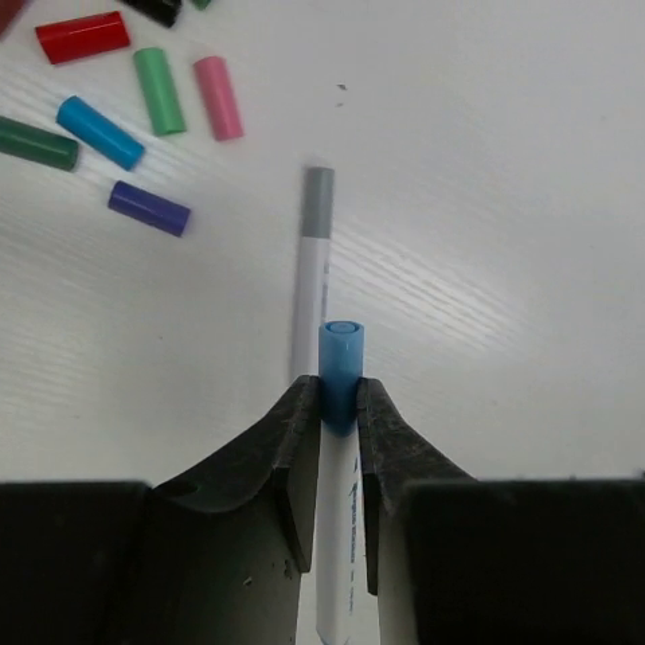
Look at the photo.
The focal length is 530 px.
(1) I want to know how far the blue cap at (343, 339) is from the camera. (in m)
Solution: 0.140 m
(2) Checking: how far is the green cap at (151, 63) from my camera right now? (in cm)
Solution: 19.5 cm
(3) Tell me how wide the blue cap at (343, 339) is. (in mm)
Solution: 11 mm
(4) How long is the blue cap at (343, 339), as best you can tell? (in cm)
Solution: 3.1 cm
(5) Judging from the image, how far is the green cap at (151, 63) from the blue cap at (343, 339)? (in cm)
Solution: 13.8 cm
